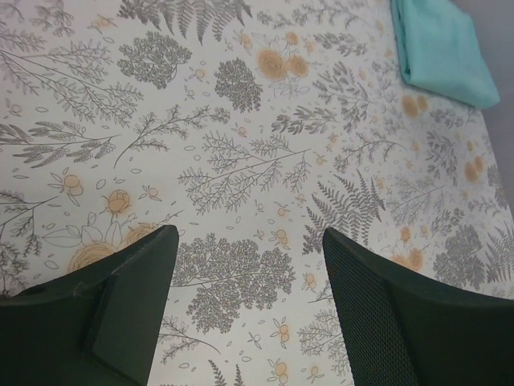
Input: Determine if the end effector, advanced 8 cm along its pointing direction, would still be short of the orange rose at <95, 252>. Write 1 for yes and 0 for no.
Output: 0
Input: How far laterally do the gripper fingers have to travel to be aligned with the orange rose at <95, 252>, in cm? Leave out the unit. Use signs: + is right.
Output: -12.2
